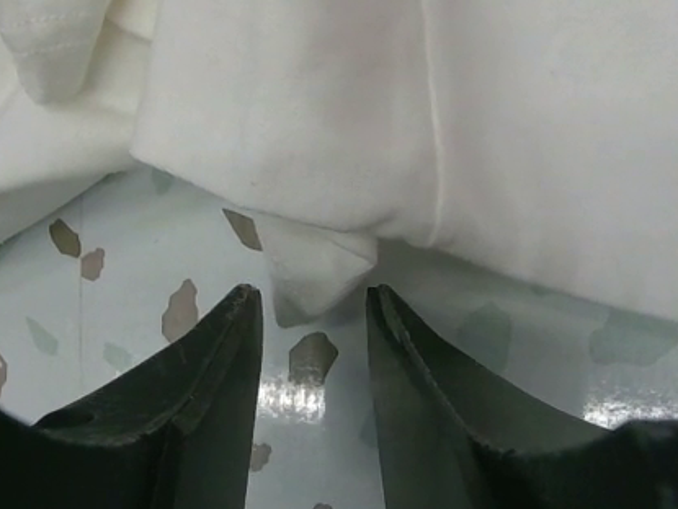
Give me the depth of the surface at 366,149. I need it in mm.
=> 109 millimetres.
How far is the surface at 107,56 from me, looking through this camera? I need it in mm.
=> 151 millimetres.
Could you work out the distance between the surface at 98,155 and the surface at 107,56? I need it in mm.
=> 24 millimetres.
